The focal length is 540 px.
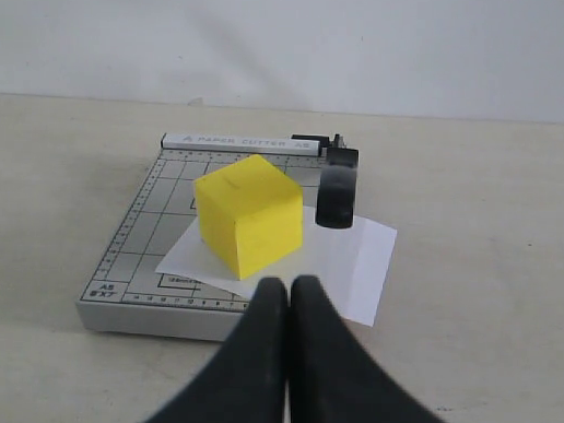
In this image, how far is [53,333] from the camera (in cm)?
43.5

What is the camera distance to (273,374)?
8.3 cm

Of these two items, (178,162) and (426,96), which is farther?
(426,96)

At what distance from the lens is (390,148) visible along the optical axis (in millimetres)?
625

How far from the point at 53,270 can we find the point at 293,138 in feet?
0.862

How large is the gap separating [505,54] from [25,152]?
56.4 centimetres

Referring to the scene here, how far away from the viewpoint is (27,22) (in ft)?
2.200

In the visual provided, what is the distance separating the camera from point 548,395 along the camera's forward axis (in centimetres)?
38.8

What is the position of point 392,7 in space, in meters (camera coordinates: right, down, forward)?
(0.124, -0.229, 0.588)

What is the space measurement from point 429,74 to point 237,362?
2.006 ft

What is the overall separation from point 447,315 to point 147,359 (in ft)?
0.770

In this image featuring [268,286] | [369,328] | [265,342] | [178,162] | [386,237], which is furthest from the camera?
[178,162]

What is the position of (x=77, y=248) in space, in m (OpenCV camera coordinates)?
(-0.188, 0.033, 0.506)

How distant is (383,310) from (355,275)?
41mm

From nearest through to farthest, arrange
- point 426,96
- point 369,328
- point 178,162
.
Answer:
1. point 369,328
2. point 178,162
3. point 426,96

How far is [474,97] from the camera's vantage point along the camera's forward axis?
647 millimetres

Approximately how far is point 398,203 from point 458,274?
102 millimetres

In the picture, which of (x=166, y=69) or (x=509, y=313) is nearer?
(x=509, y=313)

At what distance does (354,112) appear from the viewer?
687 millimetres

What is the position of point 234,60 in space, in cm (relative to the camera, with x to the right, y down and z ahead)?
(-6.0, -18.9, 66.4)

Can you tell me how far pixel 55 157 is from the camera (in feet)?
2.036

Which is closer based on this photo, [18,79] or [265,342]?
[265,342]

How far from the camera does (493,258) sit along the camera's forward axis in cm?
48.6
